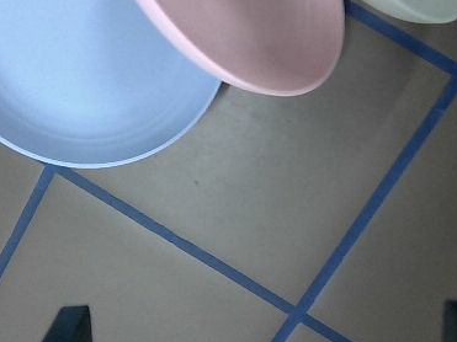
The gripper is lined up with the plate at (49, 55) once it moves 5.6 inches left and 2.7 inches up.
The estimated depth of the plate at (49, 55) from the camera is 17.0 inches.
